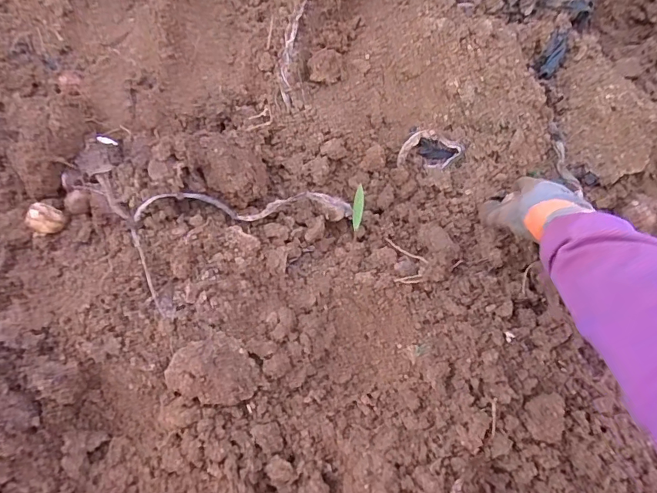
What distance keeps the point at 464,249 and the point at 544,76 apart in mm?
254

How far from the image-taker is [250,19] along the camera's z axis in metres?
0.731

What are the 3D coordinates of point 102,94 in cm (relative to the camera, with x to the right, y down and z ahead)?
(-33.6, -22.7, 68.8)

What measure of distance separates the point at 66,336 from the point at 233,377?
0.642ft

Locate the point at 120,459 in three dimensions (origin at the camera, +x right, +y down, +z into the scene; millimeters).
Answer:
(-215, 222, 478)

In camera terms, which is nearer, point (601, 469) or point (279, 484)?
point (601, 469)

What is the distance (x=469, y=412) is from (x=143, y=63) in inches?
26.09

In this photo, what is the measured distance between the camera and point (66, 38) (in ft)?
2.311

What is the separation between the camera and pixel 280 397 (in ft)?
1.652

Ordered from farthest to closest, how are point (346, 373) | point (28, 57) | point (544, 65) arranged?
1. point (28, 57)
2. point (544, 65)
3. point (346, 373)

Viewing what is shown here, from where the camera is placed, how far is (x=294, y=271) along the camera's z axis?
571 mm

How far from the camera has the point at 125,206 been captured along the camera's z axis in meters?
0.557

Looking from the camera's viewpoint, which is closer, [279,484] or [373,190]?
[279,484]

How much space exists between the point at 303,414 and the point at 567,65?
559 mm

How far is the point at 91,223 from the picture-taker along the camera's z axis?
1.998ft

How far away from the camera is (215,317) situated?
0.508 meters

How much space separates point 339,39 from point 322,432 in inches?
20.73

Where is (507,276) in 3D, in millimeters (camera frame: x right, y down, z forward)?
(220, 36, 542)

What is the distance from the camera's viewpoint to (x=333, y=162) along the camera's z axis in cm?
63.2

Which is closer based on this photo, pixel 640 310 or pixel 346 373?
pixel 640 310

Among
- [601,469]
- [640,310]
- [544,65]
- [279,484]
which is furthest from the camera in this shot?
[544,65]

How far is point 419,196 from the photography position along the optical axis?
610mm

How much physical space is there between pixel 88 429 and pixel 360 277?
34.6 centimetres
